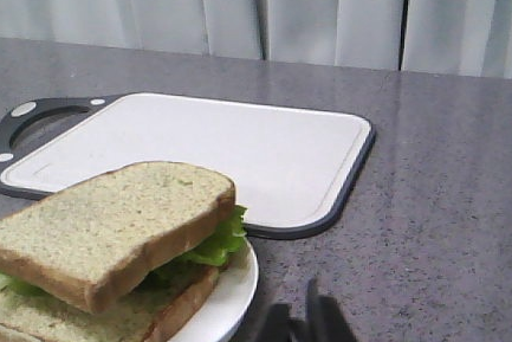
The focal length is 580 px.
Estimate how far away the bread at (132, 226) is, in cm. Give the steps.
Physical size ≈ 13.6 cm
Opposite edges: (21, 279), (231, 181)
Apparent size = sqrt((231 - 21)^2 + (279 - 181)^2) = 232 px
Distance from the camera = focal length * physical size / apparent size = 580 * 13.6 / 232 = 34.0 cm
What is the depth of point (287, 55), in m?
0.834
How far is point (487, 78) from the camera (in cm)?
76.1
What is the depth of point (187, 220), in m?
0.341
